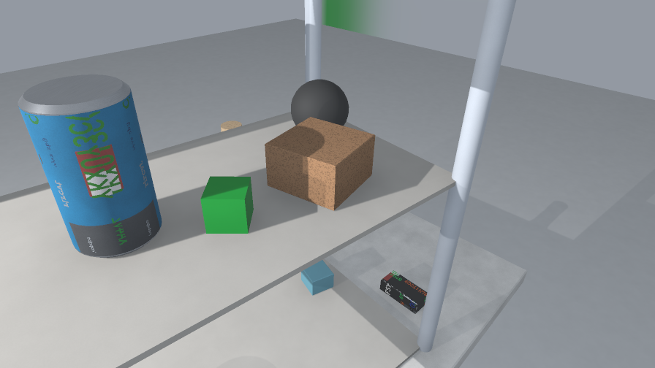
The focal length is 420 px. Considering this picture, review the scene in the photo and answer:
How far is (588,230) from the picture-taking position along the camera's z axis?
2103mm

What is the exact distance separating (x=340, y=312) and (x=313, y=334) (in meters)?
0.054

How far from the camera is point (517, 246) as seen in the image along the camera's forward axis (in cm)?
198.9

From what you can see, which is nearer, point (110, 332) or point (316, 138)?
point (110, 332)

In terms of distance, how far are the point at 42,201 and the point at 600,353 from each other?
69.59 inches

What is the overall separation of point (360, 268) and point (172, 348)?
303 mm

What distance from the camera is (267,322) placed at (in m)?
0.591

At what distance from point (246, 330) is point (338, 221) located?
11.80 inches

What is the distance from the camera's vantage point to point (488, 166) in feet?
8.631

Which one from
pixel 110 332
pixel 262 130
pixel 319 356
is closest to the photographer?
pixel 110 332

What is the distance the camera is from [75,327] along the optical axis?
265mm

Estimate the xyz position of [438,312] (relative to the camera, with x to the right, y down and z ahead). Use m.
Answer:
(0.137, 0.159, 0.522)

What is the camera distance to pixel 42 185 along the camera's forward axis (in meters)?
0.400

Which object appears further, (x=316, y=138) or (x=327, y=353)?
(x=327, y=353)

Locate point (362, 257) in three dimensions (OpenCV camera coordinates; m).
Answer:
(0.060, 0.125, 0.717)

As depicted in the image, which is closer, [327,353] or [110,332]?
[110,332]

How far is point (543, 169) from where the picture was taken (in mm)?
2606

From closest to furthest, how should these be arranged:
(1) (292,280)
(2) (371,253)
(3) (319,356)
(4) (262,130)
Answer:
(4) (262,130) → (3) (319,356) → (1) (292,280) → (2) (371,253)

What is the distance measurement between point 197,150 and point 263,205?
0.133 meters

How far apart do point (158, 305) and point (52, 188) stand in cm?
10.8

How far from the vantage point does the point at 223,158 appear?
451mm

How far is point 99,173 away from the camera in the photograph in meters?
0.279

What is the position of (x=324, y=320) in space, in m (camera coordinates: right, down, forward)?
(-0.004, 0.193, 0.595)
